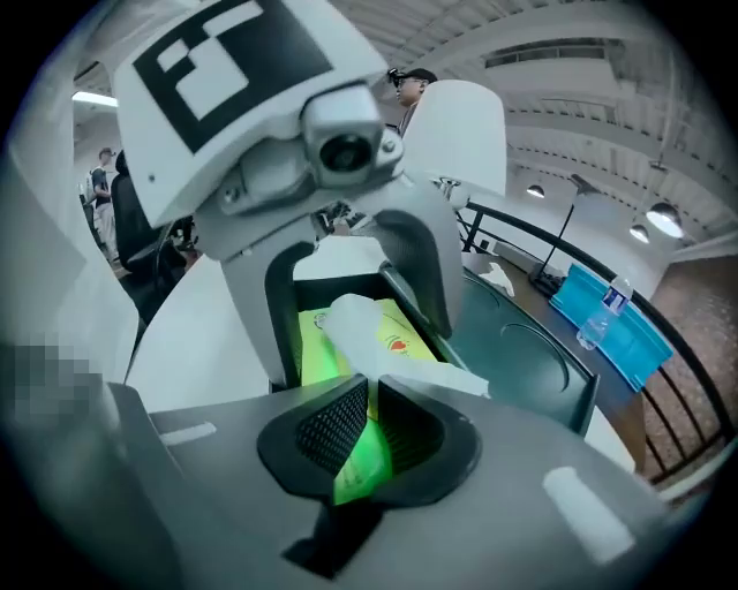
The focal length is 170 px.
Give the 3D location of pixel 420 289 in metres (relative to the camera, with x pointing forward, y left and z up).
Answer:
(0.127, -0.037, 0.002)

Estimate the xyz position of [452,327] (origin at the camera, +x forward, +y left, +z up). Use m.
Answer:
(0.120, -0.060, -0.026)

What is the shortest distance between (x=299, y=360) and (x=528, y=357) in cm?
19.5

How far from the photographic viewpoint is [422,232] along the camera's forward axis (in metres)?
0.105

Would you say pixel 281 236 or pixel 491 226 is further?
pixel 491 226

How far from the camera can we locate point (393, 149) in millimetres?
70

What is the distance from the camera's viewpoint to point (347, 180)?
2.87 inches

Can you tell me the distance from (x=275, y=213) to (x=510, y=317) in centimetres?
23.6

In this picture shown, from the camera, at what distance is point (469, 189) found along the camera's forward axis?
0.779 ft

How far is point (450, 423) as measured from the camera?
0.135ft

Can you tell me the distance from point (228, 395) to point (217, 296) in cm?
17.2

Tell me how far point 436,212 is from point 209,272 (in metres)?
0.394

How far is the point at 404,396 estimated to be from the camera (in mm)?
65

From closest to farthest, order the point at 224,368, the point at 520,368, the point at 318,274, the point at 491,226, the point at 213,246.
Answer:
the point at 213,246 < the point at 520,368 < the point at 224,368 < the point at 318,274 < the point at 491,226

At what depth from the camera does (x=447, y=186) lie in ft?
0.966

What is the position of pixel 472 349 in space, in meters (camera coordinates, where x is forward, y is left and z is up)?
(0.125, -0.081, -0.046)

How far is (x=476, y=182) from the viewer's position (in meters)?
0.213

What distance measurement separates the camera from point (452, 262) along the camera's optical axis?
0.108 meters

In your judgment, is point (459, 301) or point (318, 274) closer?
point (459, 301)

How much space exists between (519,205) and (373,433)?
576.5 centimetres

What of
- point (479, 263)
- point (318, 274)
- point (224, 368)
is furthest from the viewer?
point (479, 263)

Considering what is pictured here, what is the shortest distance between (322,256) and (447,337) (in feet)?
1.089

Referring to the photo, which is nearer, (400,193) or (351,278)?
(400,193)
